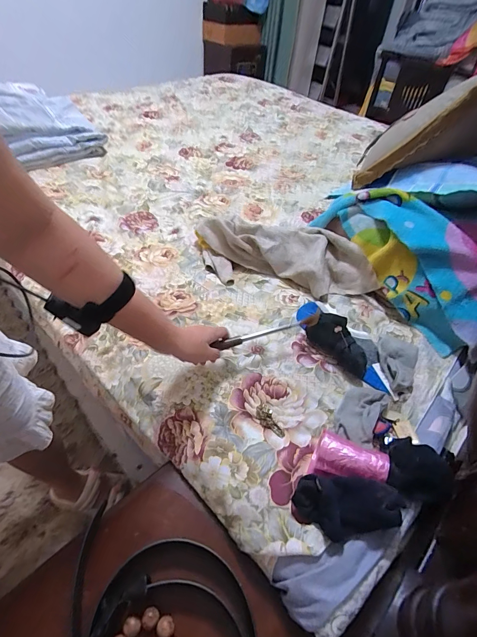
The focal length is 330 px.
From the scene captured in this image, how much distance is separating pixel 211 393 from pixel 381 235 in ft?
1.557

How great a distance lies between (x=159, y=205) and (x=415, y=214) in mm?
647

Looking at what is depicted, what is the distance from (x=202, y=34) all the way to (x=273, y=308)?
248.4 centimetres

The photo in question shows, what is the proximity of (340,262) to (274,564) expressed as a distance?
0.563 meters

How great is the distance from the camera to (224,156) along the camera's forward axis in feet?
3.941

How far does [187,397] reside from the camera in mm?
528

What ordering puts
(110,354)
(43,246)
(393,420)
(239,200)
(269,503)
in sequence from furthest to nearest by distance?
1. (239,200)
2. (110,354)
3. (393,420)
4. (269,503)
5. (43,246)

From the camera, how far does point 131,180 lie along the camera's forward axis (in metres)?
1.026

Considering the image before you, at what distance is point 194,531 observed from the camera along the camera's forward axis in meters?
0.442

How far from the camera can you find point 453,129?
0.693 metres

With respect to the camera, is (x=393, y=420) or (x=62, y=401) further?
(x=62, y=401)

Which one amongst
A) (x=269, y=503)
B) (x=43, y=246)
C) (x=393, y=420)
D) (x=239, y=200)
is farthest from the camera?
(x=239, y=200)

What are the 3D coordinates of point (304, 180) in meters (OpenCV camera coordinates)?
(0.219, -0.456, 1.099)

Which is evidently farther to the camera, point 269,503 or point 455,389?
point 455,389

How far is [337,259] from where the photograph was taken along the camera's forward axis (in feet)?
2.433

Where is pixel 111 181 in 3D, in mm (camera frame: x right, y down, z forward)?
(-386, -414, 1006)

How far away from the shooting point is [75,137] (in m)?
1.029

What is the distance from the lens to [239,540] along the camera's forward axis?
424 mm

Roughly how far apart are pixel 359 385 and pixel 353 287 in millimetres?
234

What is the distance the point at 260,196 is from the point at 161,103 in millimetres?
793

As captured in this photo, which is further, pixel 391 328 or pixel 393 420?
pixel 391 328

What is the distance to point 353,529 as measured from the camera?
1.282 feet

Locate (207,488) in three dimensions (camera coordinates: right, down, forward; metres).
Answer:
(-0.044, 0.236, 0.462)
